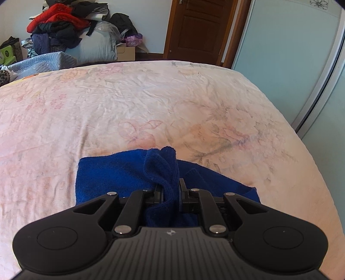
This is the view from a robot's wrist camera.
depth reading for the spot at (207, 58)	2.21 m
the spot at (203, 211) distance from lens	0.07 m
the bed located at (150, 97) depth	0.37 m
the wooden door located at (194, 28) observed depth	1.80 m
larger camera distance the blue garment located at (120, 174) or the spot at (113, 272)	the blue garment located at (120, 174)
the spot at (130, 77) camera distance	0.43 m
